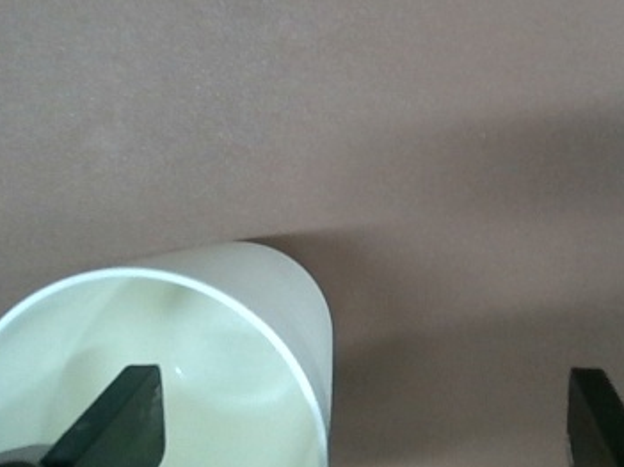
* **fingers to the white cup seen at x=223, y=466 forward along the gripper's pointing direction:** 2.5cm
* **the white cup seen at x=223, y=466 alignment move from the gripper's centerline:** 4.2cm left and 3.0cm down
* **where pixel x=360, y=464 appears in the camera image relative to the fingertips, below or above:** below
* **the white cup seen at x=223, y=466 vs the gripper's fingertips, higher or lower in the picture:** lower
